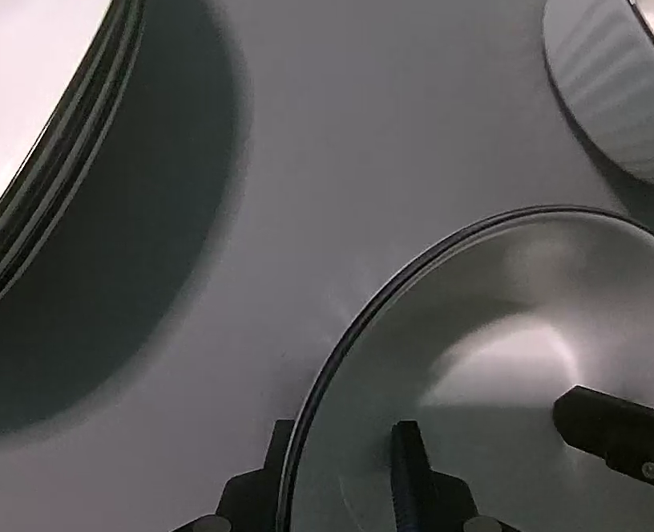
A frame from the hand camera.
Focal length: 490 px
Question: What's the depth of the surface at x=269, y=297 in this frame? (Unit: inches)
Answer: Depth: 5.7 in.

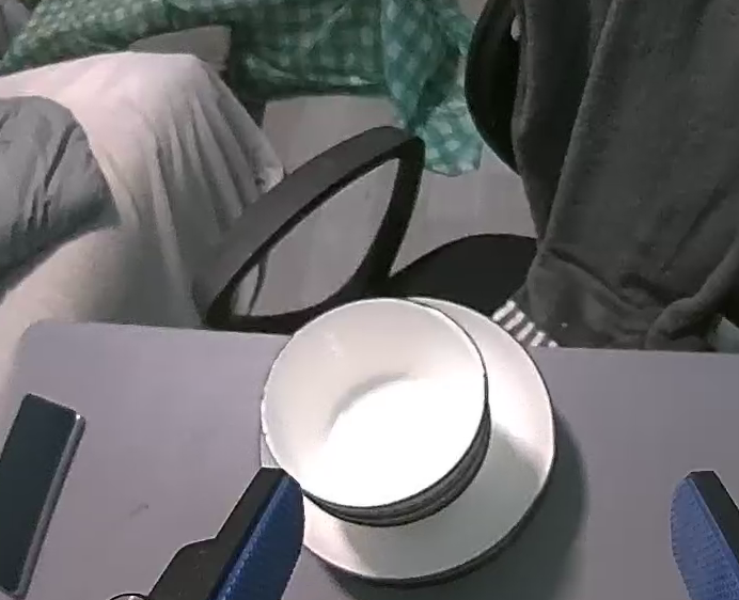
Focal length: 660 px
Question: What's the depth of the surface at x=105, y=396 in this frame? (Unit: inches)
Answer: Depth: 18.5 in.

